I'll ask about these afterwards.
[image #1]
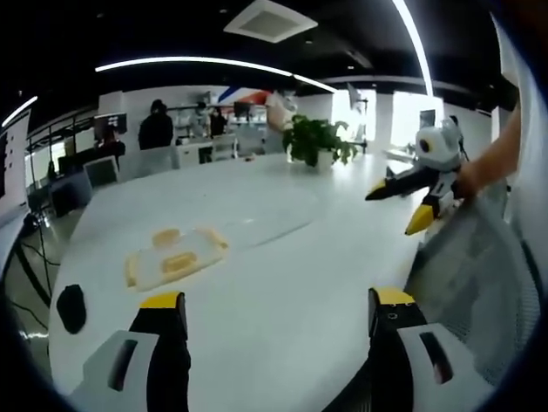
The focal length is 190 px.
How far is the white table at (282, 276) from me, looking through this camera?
0.272 metres

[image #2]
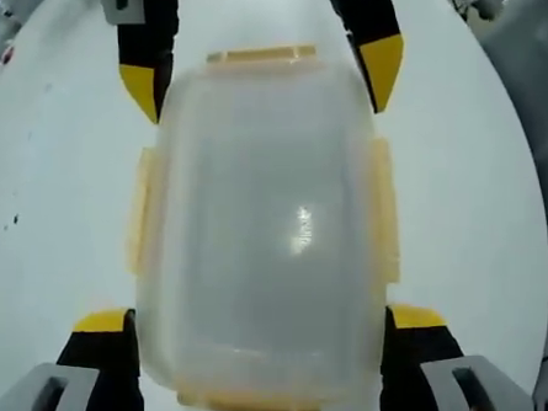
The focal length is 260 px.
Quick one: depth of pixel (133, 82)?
0.108 metres

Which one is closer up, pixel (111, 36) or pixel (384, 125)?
pixel (384, 125)

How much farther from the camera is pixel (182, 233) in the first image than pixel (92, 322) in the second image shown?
0.295 metres

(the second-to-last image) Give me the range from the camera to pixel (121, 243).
0.313 metres

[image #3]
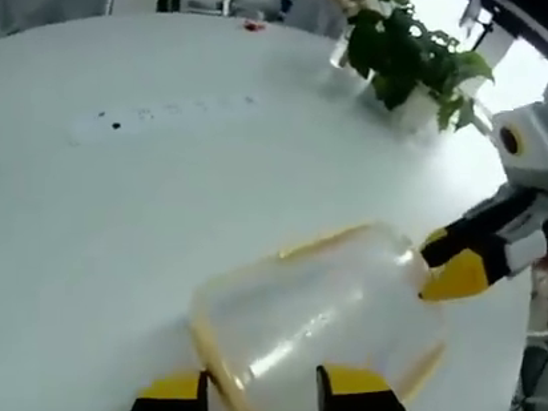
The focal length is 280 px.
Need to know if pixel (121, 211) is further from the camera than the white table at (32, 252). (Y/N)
Y

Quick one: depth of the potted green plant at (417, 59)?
0.441 metres

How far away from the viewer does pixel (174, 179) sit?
0.256 metres

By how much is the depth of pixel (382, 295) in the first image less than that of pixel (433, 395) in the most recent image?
0.112 metres

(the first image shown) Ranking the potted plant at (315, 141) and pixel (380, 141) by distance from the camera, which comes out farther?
pixel (380, 141)

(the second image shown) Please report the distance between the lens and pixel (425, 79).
0.191 metres

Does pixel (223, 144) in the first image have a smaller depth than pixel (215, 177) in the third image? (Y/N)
N

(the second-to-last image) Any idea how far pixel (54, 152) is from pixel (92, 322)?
0.253 metres

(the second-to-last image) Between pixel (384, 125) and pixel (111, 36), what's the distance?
0.369 metres

